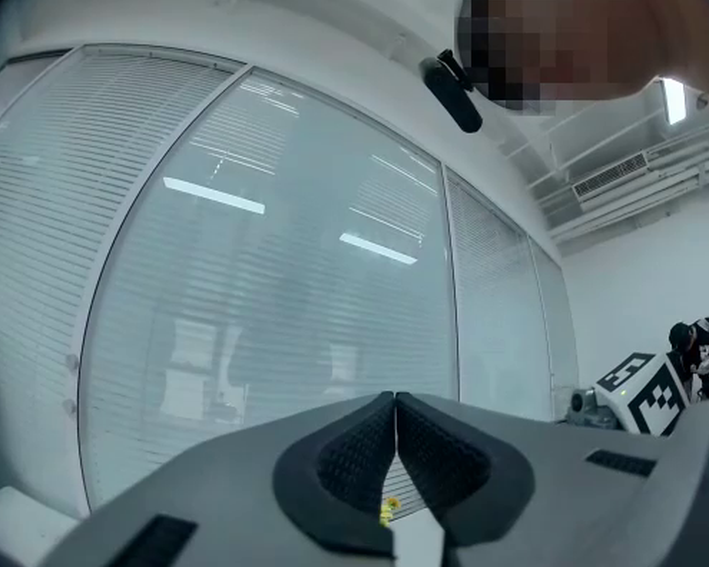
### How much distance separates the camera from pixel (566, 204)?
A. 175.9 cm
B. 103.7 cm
A

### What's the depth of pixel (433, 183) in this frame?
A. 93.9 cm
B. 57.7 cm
A

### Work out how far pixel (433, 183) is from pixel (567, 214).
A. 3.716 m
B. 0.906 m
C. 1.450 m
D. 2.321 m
D

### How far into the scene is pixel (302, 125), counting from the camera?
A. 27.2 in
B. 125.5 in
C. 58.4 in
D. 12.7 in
A

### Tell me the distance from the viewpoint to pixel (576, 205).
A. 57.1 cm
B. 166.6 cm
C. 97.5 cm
B

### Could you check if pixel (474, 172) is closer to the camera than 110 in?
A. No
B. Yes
B

